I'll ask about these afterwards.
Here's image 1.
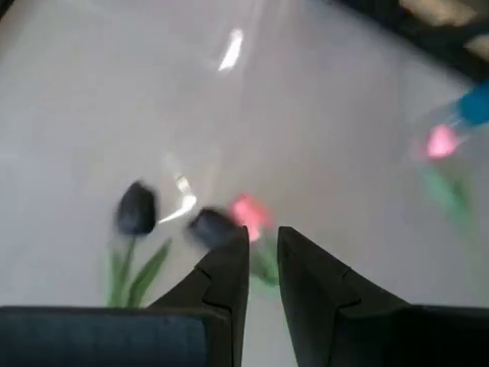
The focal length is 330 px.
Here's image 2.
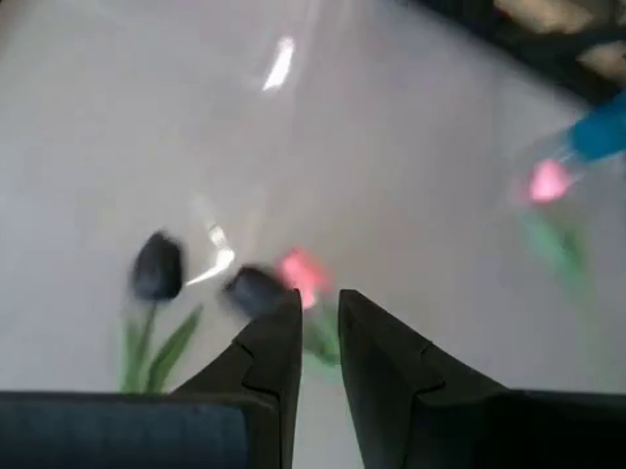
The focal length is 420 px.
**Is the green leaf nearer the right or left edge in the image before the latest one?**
left

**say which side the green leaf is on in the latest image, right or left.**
left

